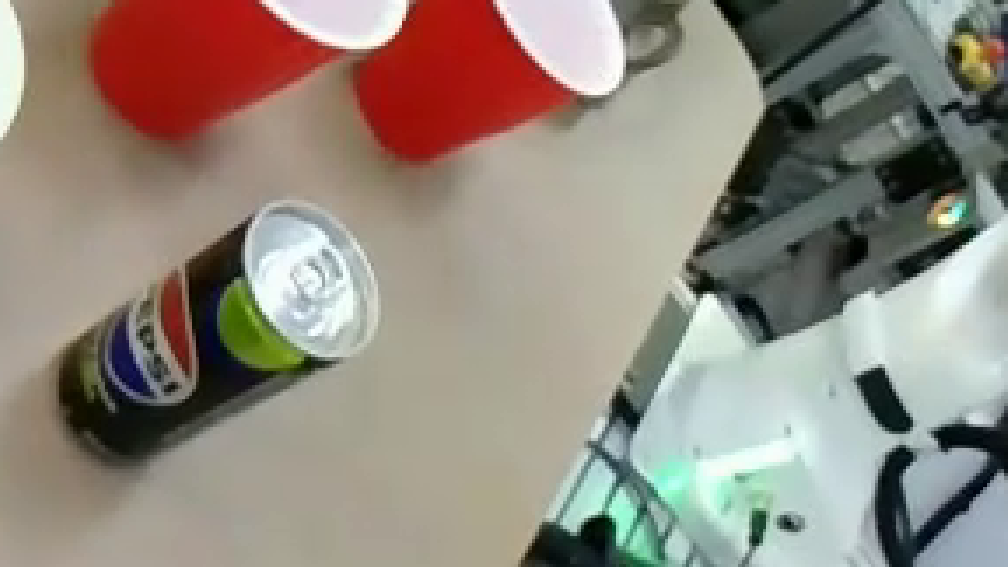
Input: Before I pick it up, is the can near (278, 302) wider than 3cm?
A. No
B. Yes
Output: B
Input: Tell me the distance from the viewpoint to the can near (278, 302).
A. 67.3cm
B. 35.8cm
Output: B
